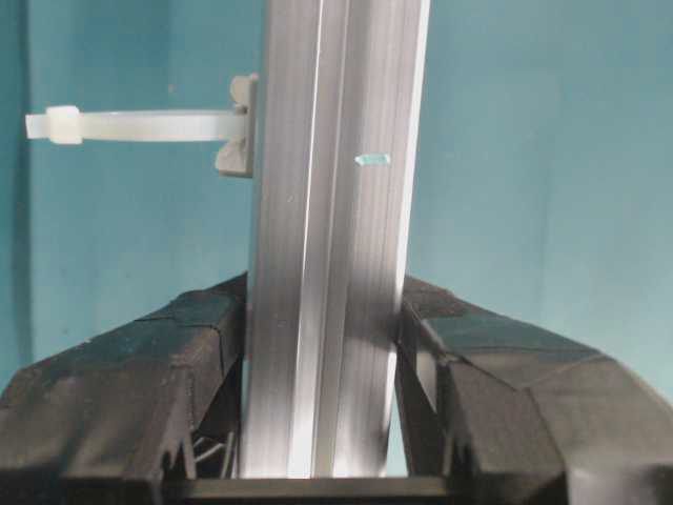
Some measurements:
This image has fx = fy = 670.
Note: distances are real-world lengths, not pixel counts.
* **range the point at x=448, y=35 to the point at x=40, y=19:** 243 millimeters.
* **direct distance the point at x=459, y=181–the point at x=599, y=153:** 91 millimeters.
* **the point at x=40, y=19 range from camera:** 387 millimeters.
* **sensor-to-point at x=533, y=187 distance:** 431 millimeters.
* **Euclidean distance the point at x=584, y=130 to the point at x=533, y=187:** 47 millimeters.
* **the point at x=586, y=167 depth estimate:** 426 millimeters.
